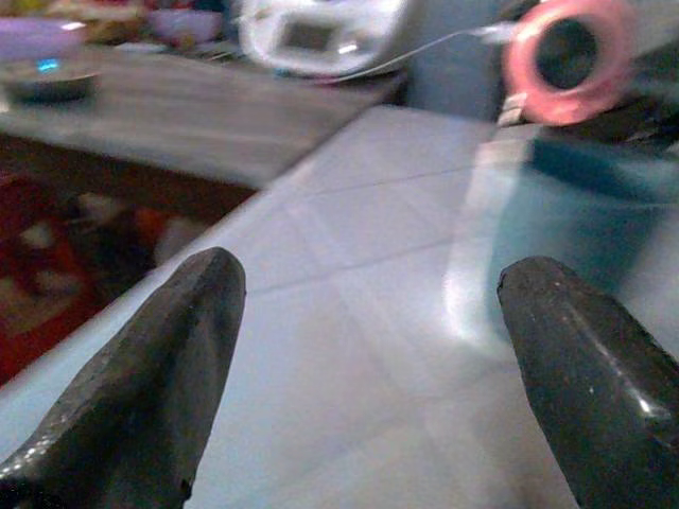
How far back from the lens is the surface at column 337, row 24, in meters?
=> About 0.724 m.
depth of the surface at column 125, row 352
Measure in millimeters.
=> It's roughly 62 mm from the lens.
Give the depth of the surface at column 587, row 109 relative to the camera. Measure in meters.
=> It's about 0.557 m away.
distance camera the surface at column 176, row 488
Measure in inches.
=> The depth is 2.6 in.
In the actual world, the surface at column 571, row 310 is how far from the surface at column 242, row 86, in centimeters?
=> Somewhere around 75.1 cm.
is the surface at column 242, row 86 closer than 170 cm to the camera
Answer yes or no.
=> yes
